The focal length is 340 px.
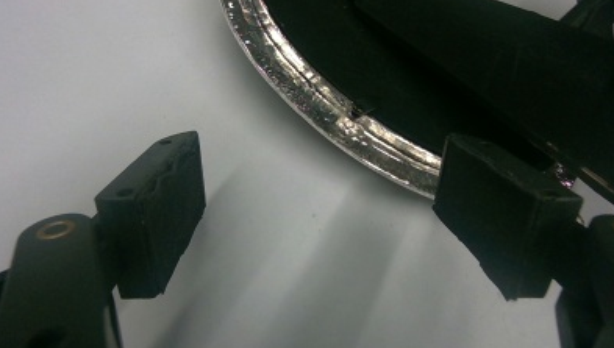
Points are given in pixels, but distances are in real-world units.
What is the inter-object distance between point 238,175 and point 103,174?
0.042m

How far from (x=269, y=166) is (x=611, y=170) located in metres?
0.104

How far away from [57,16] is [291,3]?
0.093 meters

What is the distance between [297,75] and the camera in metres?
0.110

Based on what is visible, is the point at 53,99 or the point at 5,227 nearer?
the point at 5,227

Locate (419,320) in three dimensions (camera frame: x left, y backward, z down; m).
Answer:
(-0.035, -0.107, 0.046)

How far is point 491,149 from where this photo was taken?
0.088m

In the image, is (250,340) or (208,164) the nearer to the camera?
(250,340)

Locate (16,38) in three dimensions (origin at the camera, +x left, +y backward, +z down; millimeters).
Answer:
(107, -121, -50)

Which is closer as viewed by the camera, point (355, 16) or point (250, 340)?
point (250, 340)

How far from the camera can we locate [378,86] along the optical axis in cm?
11.8

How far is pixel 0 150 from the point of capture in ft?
0.333

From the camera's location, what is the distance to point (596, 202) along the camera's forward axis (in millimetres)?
145

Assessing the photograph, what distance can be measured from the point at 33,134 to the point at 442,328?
0.472 feet

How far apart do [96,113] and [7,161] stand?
29 mm

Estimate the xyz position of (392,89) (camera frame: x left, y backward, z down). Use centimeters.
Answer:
(-3.0, -11.9, -3.0)

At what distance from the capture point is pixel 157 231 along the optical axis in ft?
0.226

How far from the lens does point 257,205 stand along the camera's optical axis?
0.112 metres

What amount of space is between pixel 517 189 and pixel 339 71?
0.067 meters

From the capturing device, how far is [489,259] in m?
0.083

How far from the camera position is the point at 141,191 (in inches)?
2.57
